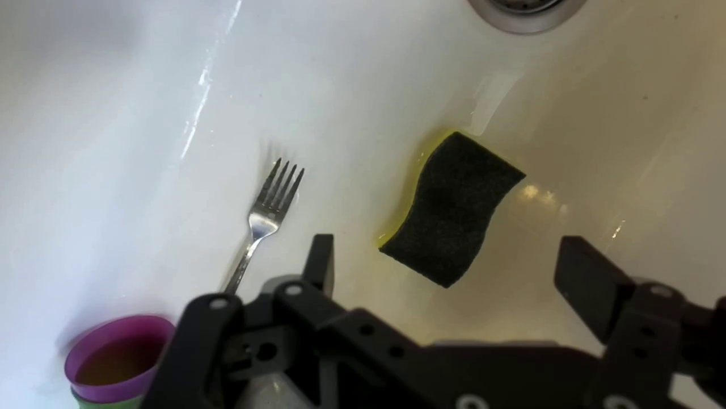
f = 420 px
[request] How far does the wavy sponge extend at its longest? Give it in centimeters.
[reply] 11.5 cm
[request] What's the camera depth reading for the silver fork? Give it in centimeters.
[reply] 34.3 cm
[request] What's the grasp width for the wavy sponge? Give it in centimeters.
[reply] 7.0 cm
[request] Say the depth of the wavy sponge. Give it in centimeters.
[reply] 33.6 cm
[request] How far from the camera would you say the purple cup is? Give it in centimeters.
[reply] 34.0 cm
